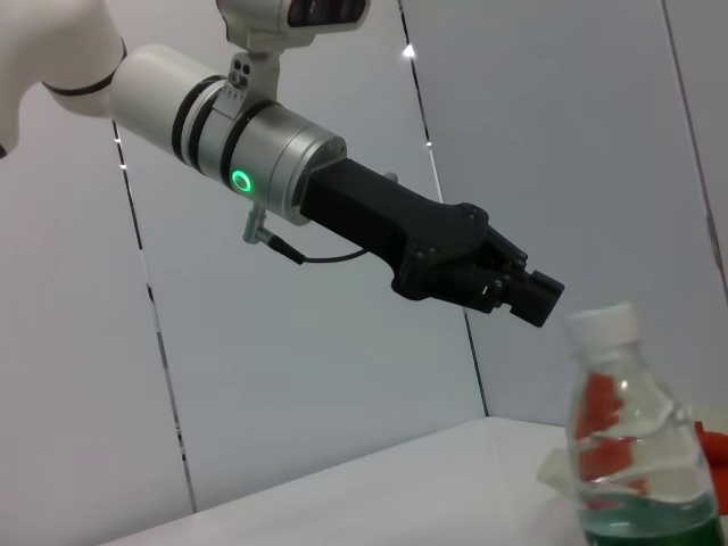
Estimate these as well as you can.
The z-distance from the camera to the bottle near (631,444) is 11.3in.
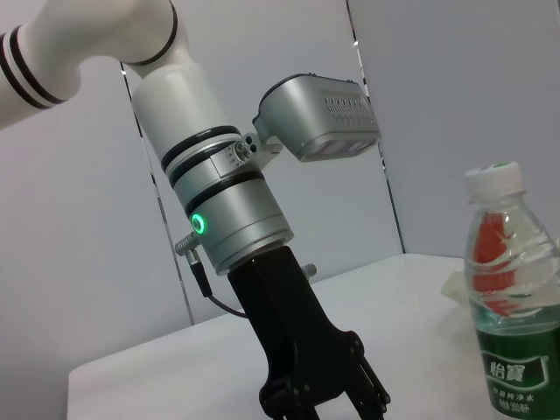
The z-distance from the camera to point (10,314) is 31.0in.
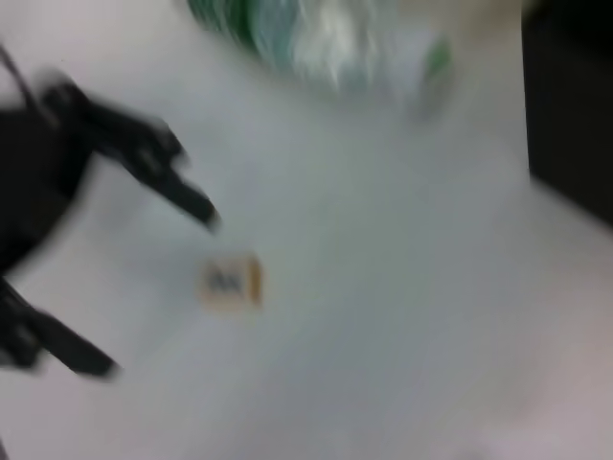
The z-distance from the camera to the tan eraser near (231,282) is 12.3in.
